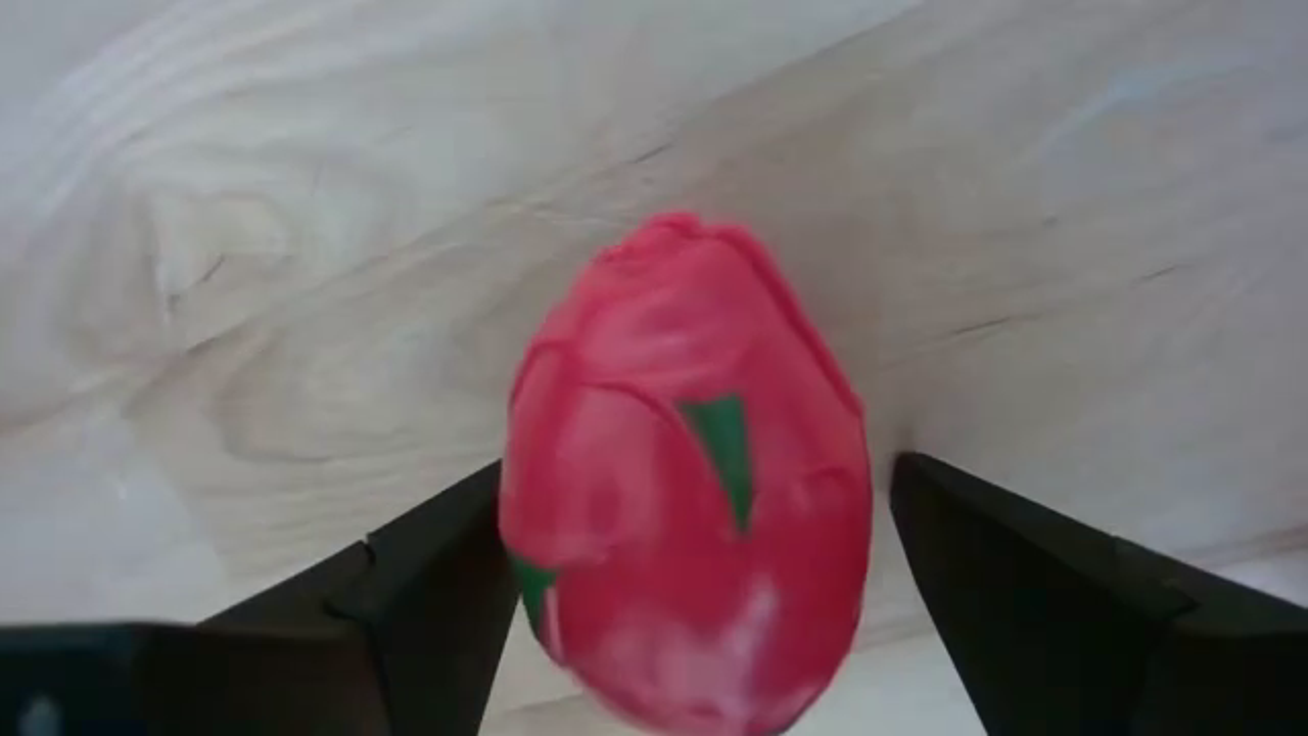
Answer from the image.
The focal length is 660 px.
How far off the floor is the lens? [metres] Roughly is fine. 0.10
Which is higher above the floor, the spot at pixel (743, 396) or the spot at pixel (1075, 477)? spot at pixel (743, 396)
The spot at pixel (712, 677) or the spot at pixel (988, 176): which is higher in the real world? spot at pixel (712, 677)
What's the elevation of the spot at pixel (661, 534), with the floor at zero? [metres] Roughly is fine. 0.04
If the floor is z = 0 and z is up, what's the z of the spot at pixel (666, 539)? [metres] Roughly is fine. 0.04
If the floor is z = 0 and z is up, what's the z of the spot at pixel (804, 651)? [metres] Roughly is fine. 0.04
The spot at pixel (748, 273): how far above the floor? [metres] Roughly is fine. 0.03
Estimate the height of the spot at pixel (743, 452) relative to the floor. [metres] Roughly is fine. 0.04
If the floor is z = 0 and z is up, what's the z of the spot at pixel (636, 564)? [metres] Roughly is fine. 0.04
